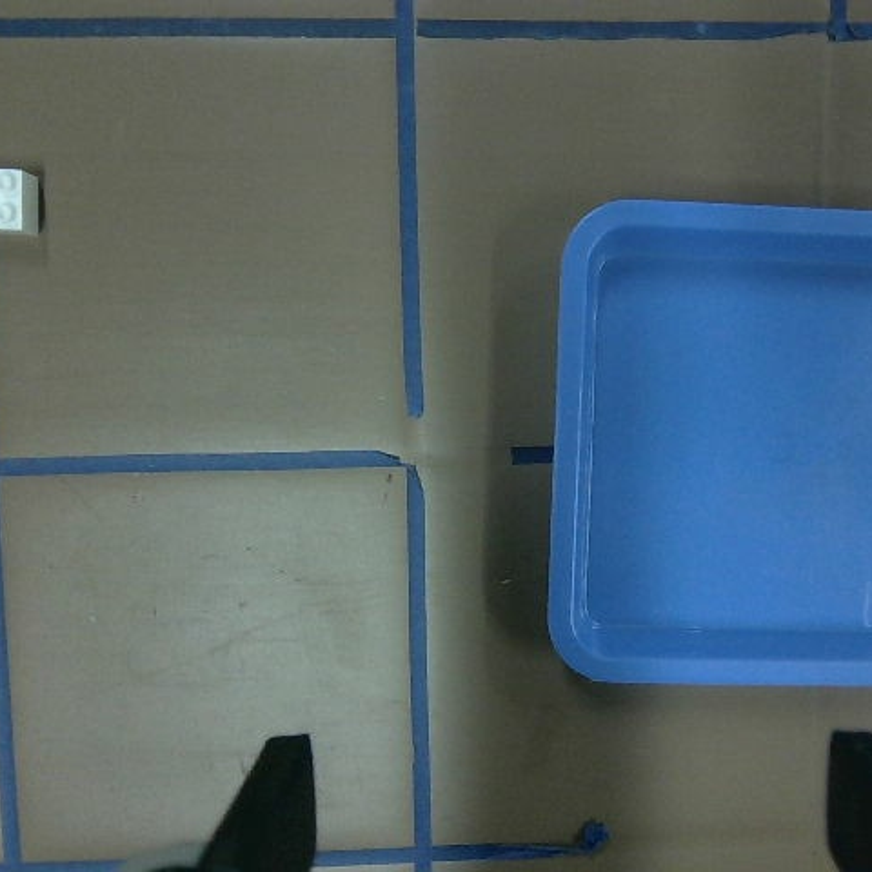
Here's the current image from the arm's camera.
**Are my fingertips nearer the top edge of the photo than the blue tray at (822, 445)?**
no

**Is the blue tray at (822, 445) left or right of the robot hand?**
right

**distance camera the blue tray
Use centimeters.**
45.8

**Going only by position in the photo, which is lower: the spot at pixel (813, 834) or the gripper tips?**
the spot at pixel (813, 834)

